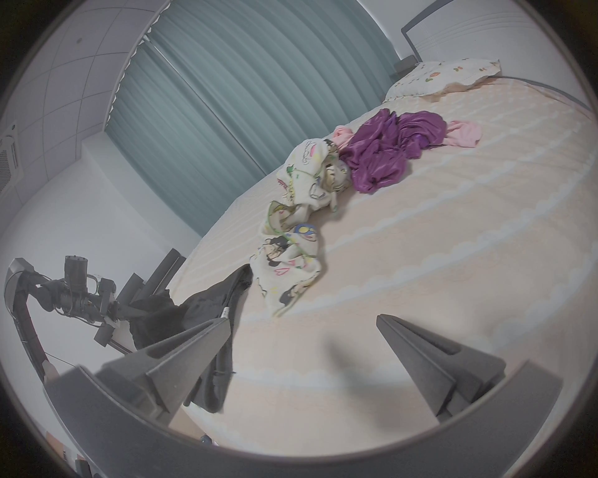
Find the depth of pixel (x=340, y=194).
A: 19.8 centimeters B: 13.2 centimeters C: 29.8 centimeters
C
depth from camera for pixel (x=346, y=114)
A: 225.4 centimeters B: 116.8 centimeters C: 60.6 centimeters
B
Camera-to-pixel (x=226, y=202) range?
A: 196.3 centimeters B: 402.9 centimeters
A
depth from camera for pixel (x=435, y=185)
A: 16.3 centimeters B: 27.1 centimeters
A
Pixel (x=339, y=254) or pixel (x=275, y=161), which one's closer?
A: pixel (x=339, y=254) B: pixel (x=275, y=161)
A
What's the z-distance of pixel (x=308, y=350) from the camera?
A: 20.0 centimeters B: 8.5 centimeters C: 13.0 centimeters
C
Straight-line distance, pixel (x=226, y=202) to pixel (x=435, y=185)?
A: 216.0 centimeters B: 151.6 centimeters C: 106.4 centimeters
A
